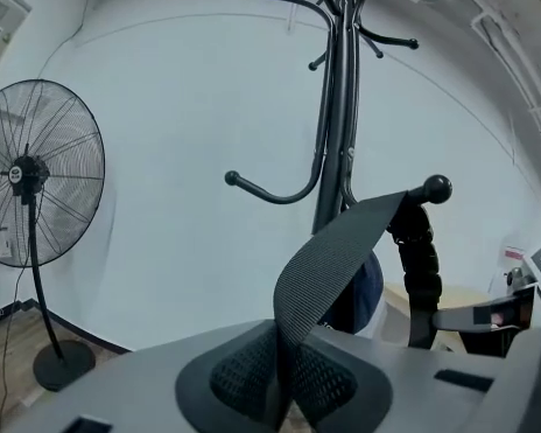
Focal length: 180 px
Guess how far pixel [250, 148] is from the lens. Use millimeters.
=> 770 millimeters
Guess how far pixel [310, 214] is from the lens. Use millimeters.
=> 790 millimeters
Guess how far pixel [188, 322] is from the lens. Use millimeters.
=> 768 millimeters
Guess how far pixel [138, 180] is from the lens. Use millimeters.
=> 740 millimeters
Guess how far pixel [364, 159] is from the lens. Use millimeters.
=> 821 millimeters
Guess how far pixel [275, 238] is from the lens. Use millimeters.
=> 782 millimeters
